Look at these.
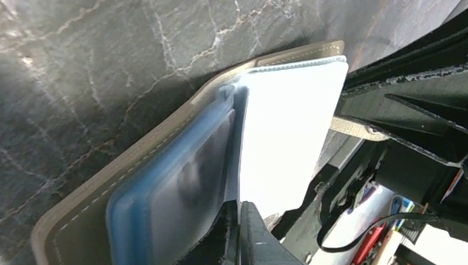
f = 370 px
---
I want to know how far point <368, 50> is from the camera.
240 mm.
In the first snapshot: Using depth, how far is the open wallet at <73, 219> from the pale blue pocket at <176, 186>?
32 mm.
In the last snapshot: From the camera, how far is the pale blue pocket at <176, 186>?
109 mm.
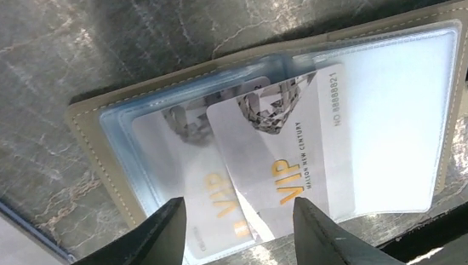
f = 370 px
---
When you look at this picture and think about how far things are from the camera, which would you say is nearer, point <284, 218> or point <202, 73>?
Point <202, 73>.
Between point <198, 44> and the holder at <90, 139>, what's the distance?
57 mm.
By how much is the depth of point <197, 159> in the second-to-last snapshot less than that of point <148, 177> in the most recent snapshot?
35 mm.
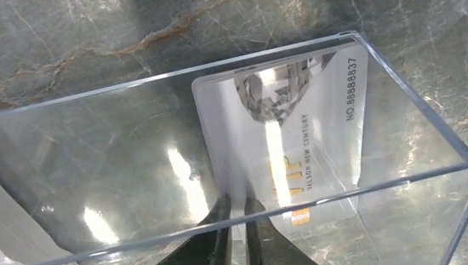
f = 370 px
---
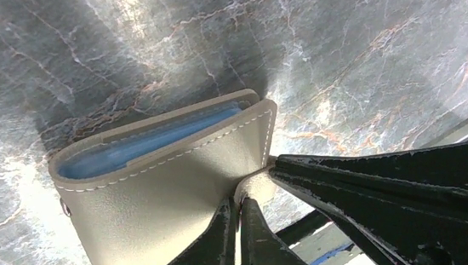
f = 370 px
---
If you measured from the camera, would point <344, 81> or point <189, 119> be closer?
Point <189, 119>.
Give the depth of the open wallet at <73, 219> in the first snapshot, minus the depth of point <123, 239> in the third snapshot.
-60 mm.
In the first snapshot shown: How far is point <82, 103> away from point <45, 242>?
42 mm.
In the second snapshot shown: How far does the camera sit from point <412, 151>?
165 mm.
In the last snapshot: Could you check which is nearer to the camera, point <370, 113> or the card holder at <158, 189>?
The card holder at <158, 189>.
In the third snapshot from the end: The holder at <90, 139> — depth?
148 mm.
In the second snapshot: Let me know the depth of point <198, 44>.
138 mm.
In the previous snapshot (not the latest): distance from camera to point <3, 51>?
108 mm.
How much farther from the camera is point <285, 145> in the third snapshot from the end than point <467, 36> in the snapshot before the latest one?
29 mm.
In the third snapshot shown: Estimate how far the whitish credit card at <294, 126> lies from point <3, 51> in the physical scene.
92 mm.
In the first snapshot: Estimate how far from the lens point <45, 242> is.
103 mm.
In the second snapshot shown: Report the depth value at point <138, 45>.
134 mm.
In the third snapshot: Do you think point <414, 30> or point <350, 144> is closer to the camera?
Point <414, 30>.
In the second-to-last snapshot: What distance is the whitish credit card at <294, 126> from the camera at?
130 mm.
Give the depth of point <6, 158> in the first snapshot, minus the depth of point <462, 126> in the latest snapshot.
-209 mm.
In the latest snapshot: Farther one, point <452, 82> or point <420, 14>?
Point <452, 82>.
